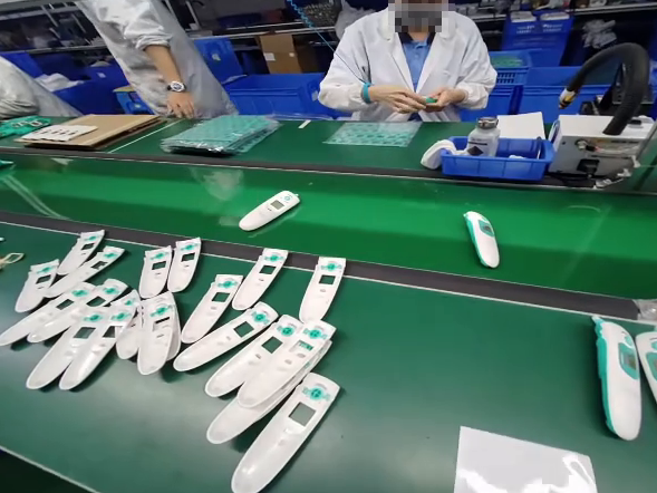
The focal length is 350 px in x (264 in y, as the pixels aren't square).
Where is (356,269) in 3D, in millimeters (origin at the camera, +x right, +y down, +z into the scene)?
(44, 45, 534)

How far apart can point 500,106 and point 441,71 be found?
2.733 ft

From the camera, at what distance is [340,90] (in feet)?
3.29

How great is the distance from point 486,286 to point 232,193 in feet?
5.54

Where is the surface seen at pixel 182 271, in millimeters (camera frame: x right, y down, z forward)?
(-236, 53, 608)

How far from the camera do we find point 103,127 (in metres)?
1.30

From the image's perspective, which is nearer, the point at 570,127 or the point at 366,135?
the point at 570,127

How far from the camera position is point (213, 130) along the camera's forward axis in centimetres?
102.4

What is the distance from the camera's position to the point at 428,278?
0.48 metres

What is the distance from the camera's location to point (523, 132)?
748mm

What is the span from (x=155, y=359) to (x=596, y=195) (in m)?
0.83

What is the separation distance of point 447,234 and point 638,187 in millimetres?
387

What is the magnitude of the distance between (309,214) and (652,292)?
91.3 centimetres

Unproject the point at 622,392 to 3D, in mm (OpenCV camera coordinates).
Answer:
(283, 186, 326)

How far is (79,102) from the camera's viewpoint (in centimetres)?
344.2

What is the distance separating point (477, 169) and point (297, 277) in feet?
1.44

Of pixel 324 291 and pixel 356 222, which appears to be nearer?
pixel 324 291

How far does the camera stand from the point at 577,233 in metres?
0.74

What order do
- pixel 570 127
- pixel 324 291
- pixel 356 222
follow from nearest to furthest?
pixel 324 291
pixel 570 127
pixel 356 222

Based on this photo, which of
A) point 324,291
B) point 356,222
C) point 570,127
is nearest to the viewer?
point 324,291

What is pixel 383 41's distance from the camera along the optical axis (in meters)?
0.95

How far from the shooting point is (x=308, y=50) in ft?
9.83

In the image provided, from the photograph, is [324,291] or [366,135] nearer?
[324,291]
